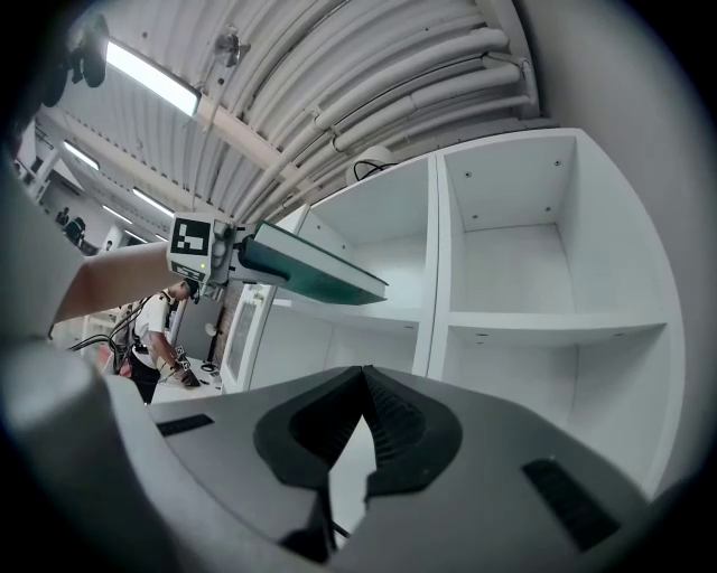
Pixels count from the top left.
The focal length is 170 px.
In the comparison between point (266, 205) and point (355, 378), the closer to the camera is point (355, 378).
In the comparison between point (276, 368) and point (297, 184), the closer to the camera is point (276, 368).
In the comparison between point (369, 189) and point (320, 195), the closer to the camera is point (369, 189).
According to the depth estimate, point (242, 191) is 1.9 meters from the camera.
